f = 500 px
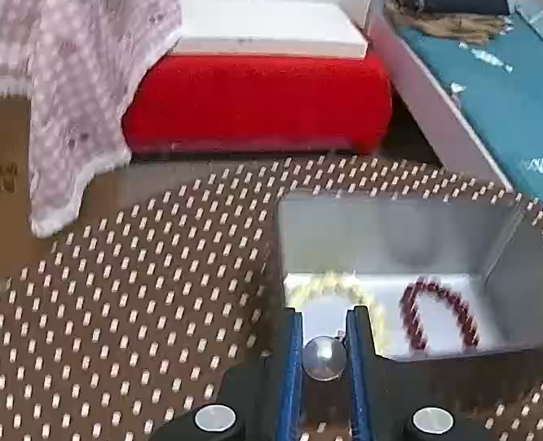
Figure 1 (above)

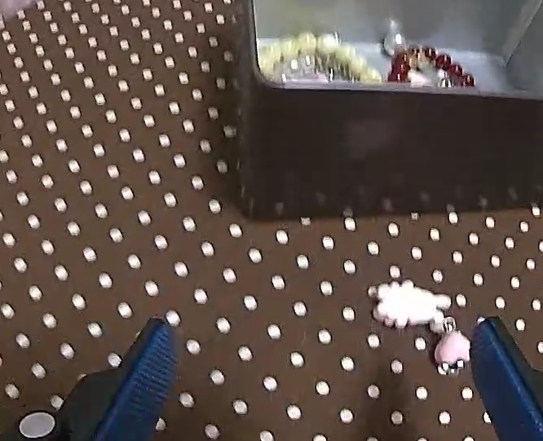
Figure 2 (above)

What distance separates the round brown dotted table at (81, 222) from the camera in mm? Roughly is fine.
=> The round brown dotted table at (81, 222) appears at a camera distance of 173 millimeters.
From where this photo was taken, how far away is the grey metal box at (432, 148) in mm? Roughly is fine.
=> The camera depth at the grey metal box at (432, 148) is 151 millimeters.
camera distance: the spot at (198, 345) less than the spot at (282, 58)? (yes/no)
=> Yes.
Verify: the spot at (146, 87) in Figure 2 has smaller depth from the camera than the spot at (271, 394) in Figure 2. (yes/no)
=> No.
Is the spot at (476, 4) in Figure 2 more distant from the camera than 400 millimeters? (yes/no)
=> No.
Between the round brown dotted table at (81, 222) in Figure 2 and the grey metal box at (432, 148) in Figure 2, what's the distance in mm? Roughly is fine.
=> Between the round brown dotted table at (81, 222) in Figure 2 and the grey metal box at (432, 148) in Figure 2, the distance is 123 millimeters.
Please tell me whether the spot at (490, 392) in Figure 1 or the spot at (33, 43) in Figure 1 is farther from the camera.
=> Of the pair the spot at (490, 392) in Figure 1 and the spot at (33, 43) in Figure 1, the one farther out is the spot at (33, 43) in Figure 1.
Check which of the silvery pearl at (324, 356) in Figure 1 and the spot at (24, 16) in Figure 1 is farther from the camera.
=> Comparing the spot at (24, 16) in Figure 1 and the silvery pearl at (324, 356) in Figure 1, the more distant object is the spot at (24, 16) in Figure 1.
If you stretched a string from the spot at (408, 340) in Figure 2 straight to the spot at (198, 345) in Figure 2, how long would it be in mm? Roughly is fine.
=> From the spot at (408, 340) in Figure 2 to the spot at (198, 345) in Figure 2 it is 69 millimeters.
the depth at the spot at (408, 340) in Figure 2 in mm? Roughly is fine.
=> Looking through the camera, the spot at (408, 340) in Figure 2 is about 163 millimeters away.
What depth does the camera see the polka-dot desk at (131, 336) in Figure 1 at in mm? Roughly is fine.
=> Measured from the camera, the polka-dot desk at (131, 336) in Figure 1 is 259 millimeters away.
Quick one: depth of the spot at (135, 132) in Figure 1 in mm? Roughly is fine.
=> The distance from the camera to the spot at (135, 132) in Figure 1 is 1314 millimeters.
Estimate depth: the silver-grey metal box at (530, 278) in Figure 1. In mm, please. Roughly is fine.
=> The camera is separated from the silver-grey metal box at (530, 278) in Figure 1 by 251 millimeters.
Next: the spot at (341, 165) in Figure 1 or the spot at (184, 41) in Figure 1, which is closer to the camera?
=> Of the spot at (341, 165) in Figure 1 and the spot at (184, 41) in Figure 1, the camera is closer to the spot at (341, 165) in Figure 1.
